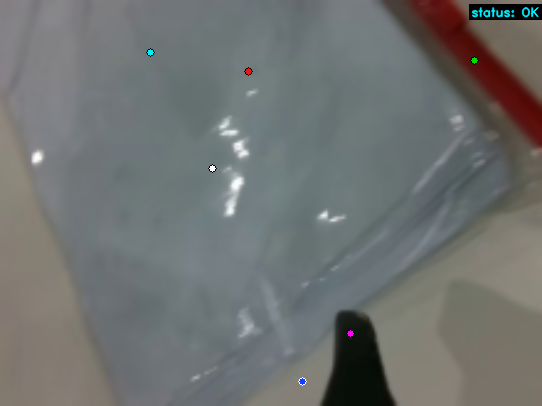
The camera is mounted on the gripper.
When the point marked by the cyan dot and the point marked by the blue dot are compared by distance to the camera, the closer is the point marked by the blue dot.
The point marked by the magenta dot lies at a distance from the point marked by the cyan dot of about eight inches.
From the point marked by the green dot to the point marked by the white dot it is five inches.
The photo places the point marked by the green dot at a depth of seven inches.
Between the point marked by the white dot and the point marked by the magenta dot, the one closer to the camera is the point marked by the magenta dot.
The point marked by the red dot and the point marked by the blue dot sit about five inches from each other.
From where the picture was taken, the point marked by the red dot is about nine inches away.
